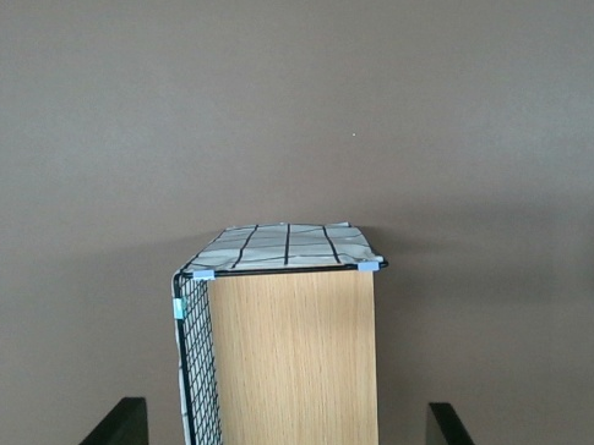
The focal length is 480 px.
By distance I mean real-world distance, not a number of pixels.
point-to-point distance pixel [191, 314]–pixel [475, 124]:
15.5 inches
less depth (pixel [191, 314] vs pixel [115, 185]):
pixel [191, 314]
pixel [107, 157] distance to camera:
22.4 inches
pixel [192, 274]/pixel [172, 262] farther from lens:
pixel [172, 262]
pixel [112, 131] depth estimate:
22.3 inches
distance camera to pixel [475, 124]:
22.0 inches
